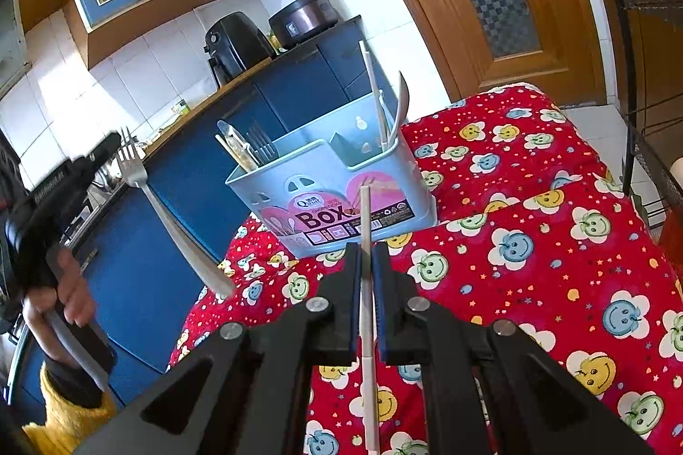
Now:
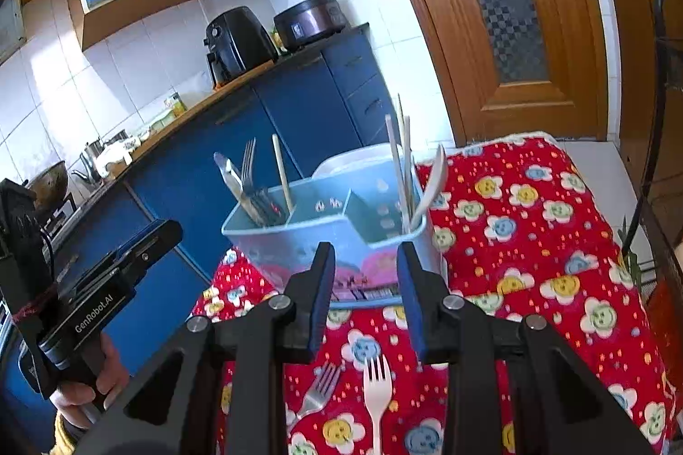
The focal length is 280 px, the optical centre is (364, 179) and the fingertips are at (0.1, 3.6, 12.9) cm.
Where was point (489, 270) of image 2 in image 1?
[475, 198]
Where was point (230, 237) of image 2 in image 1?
[233, 186]
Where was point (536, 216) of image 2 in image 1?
[518, 148]
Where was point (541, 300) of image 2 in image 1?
[525, 213]
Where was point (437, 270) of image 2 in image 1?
[423, 202]
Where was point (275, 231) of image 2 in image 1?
[267, 167]
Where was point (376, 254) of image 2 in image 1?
[358, 176]
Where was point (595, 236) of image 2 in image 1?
[578, 156]
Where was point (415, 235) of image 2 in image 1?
[389, 151]
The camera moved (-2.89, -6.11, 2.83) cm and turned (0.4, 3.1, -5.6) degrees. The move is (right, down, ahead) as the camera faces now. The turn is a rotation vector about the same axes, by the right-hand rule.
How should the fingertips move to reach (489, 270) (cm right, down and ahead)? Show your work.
Match in image 1: (475, 198)
Lens distortion: too large to triangulate
Depth by eye ≈ 25.6 cm
Right of the camera ≈ 12.9 cm
Down from the camera ≈ 9.4 cm
Offset = (right, down, depth) - fingertips = (12.9, 9.4, 25.6) - (0.1, 3.6, 12.9) = (12.8, 5.8, 12.7) cm
Would the fingertips close on that exact spot? no
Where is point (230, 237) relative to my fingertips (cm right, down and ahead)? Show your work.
Match in image 1: (233, 186)
Lens distortion: too large to triangulate
Depth by eye ≈ 24.7 cm
Right of the camera ≈ -13.1 cm
Down from the camera ≈ 5.7 cm
Offset = (right, down, depth) - fingertips = (-13.1, 5.7, 24.7) - (0.1, 3.6, 12.9) = (-13.2, 2.1, 11.8) cm
Would the fingertips close on that exact spot? no
